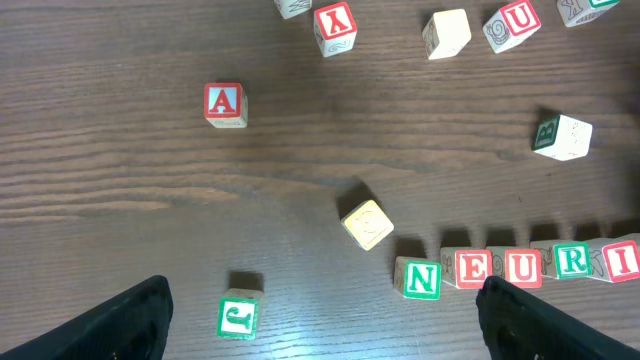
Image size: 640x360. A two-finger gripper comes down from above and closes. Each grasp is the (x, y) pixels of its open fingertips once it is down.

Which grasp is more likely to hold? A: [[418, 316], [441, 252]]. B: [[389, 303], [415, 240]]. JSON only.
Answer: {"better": "B", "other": "blocked"}

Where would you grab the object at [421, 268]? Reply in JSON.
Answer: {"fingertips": [[410, 307], [413, 243]]}

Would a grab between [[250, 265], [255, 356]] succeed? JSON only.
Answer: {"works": true}

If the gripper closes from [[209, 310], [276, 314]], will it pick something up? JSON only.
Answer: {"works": true}

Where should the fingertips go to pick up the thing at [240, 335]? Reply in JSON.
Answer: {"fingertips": [[212, 308], [274, 311]]}

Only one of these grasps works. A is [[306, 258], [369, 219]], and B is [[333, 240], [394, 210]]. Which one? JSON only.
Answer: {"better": "B", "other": "finger_hits_object"}

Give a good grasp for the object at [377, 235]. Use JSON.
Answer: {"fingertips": [[339, 242], [386, 205]]}

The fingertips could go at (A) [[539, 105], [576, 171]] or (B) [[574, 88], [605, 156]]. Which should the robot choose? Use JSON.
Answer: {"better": "A", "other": "misses"}

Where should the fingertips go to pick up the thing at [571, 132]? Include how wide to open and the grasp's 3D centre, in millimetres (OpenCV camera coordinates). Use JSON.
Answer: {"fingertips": [[521, 120], [582, 162]], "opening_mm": 69, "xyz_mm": [214, -36, 300]}

